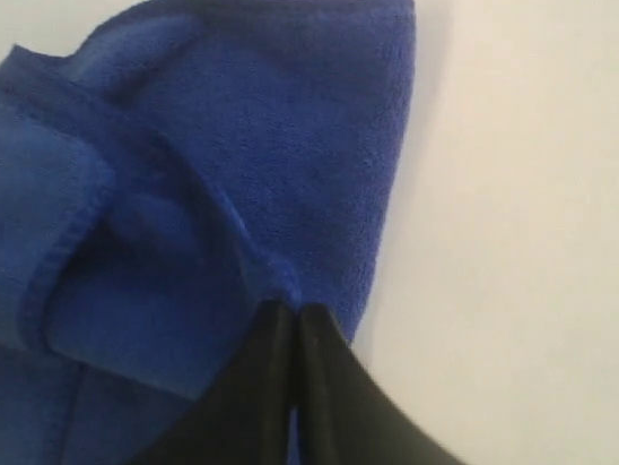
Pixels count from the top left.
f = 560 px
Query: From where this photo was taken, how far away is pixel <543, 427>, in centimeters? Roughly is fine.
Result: Roughly 16 cm.
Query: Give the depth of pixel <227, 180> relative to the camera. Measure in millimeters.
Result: About 185 mm from the camera.
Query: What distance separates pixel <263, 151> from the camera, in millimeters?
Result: About 185 mm.
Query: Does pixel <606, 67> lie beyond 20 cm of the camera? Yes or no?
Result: no
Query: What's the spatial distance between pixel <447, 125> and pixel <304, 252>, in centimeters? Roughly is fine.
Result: They're about 6 cm apart.
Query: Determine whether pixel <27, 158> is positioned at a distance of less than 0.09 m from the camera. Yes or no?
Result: no
